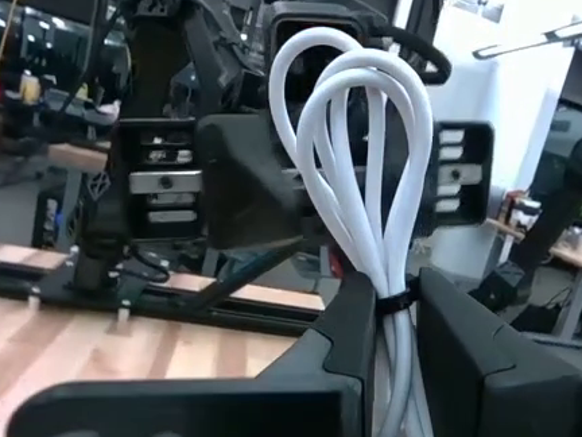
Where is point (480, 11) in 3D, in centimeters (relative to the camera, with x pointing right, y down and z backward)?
(192.5, -211.4, -419.7)

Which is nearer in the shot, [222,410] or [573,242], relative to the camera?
[222,410]

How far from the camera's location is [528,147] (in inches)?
165.74

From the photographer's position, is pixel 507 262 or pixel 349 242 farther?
pixel 507 262

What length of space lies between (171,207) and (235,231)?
4.1cm

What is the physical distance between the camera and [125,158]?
198 mm

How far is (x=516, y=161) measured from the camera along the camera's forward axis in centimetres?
421.1

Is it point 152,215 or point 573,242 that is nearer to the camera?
point 152,215

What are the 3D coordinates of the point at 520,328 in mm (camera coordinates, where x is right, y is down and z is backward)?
(1889, 908, -3368)

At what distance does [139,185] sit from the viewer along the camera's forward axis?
0.661 feet

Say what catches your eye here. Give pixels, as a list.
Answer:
- white cable (360, 144)

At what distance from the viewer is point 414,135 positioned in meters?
0.096

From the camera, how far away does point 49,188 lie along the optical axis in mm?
2557

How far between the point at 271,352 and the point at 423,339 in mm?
546

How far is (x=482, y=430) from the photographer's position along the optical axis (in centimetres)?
5.9

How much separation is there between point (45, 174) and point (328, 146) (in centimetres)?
508.6

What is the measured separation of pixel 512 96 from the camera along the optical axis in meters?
4.224

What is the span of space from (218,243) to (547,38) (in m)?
4.280
